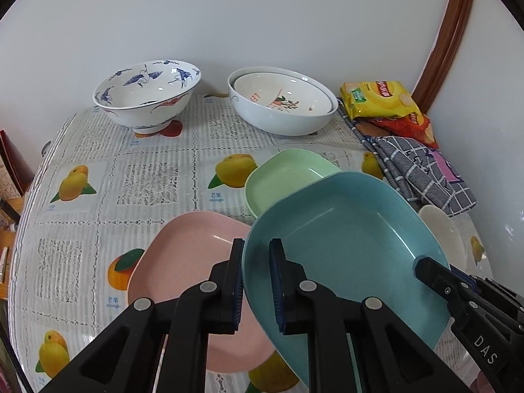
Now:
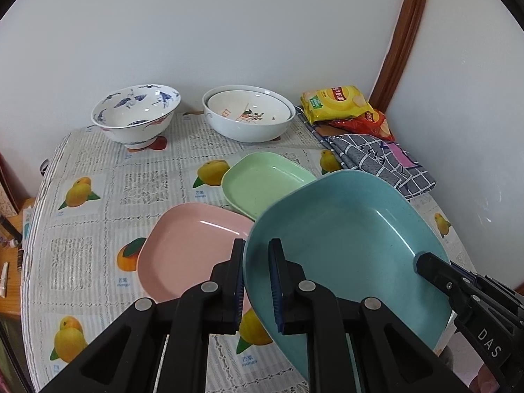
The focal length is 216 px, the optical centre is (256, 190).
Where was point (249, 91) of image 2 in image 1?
[283, 75]
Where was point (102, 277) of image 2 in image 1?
[90, 293]
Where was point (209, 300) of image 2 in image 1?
on the gripper
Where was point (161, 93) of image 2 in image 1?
[179, 71]
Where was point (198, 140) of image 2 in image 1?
[219, 127]
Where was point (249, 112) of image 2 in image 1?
[282, 99]
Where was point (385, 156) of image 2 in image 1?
[429, 166]
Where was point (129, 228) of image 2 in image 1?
[124, 235]
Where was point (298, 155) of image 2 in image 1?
[338, 156]
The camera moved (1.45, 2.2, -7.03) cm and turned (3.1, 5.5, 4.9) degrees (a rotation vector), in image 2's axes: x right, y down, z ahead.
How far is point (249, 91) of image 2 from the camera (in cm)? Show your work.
In image 1: (283, 75)
Lens distortion: too large to triangulate
Depth by eye ~ 48.7 cm
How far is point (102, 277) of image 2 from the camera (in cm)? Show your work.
In image 1: (90, 293)
Lens distortion: too large to triangulate
Depth by eye ~ 20.5 cm
